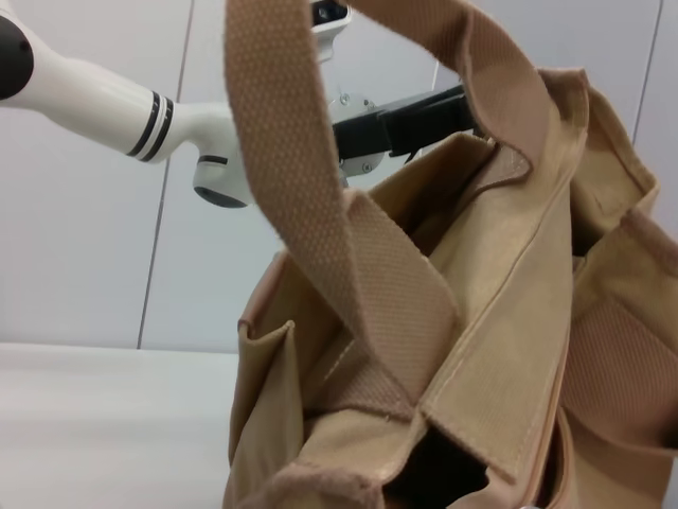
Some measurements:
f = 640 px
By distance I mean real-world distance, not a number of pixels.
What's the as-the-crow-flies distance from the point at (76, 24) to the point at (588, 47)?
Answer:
approximately 0.66 m
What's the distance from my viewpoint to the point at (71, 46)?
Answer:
approximately 0.83 m
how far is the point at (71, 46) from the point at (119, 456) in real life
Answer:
approximately 0.52 m
